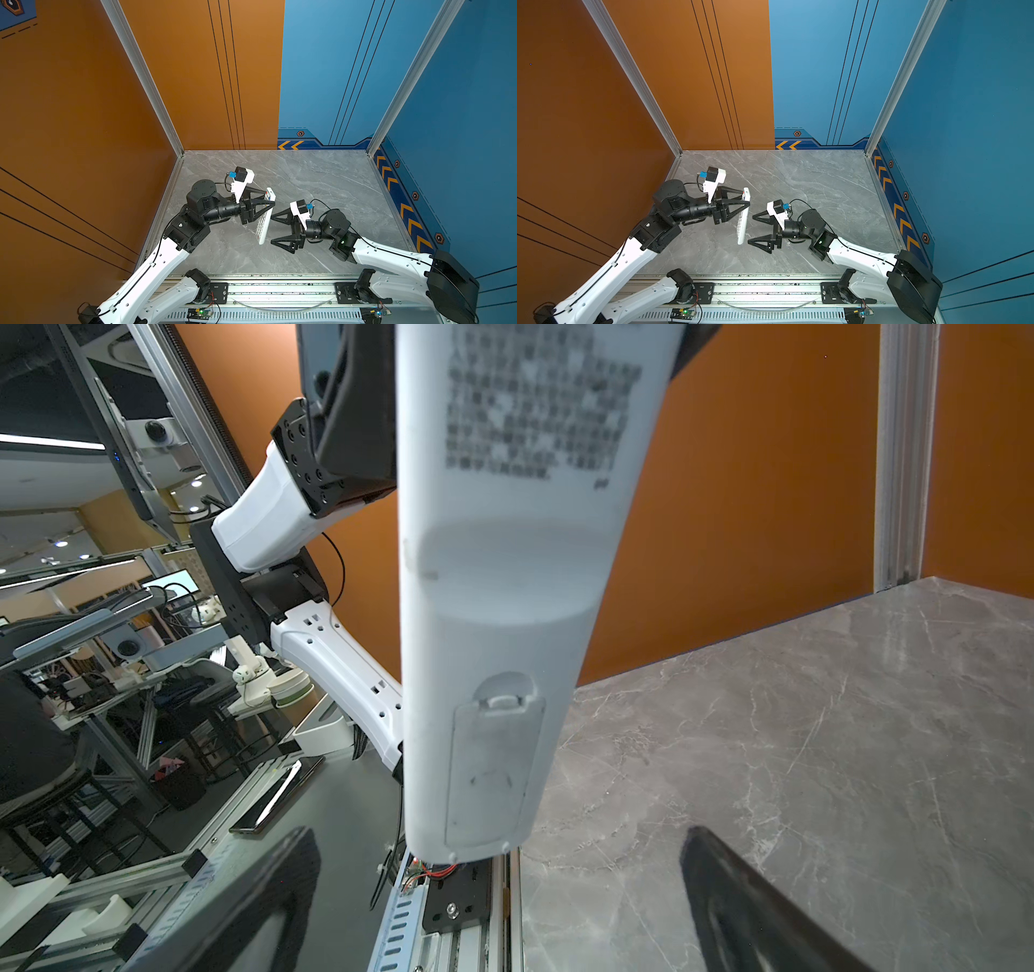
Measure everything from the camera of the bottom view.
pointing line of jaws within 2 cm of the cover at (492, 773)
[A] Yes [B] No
[A] Yes

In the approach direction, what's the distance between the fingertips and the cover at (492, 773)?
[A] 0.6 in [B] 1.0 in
[A] 0.6 in

